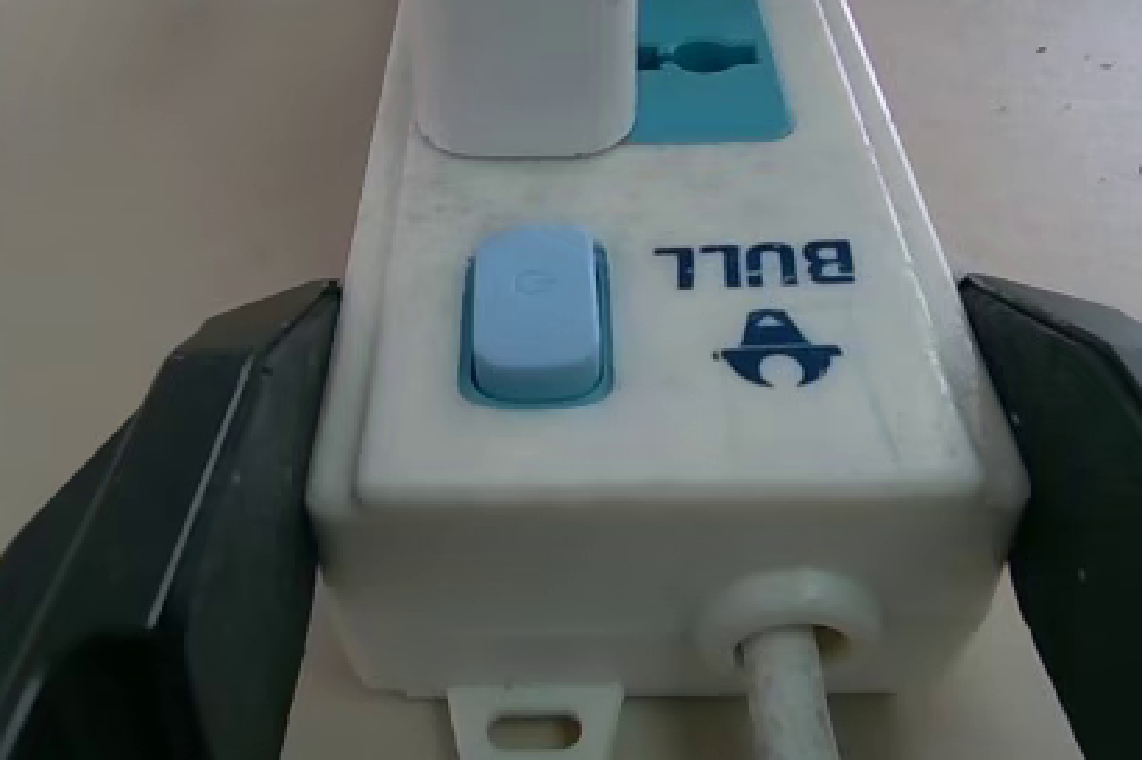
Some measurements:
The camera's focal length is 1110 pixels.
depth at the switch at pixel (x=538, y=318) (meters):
0.094
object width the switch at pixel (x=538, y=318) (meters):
0.012
